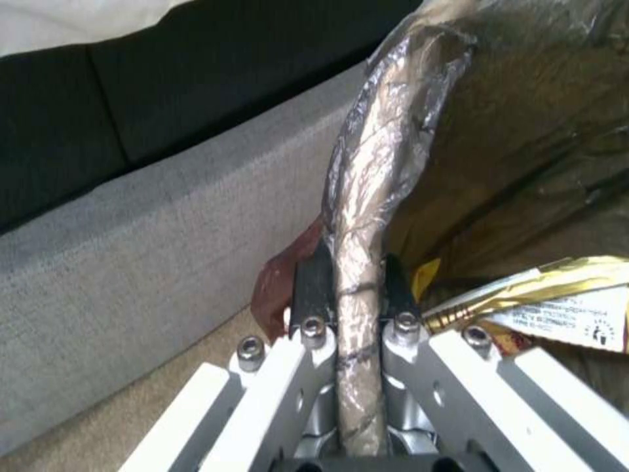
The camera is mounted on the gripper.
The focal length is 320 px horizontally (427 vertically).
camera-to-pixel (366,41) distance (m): 0.408
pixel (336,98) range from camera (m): 0.371
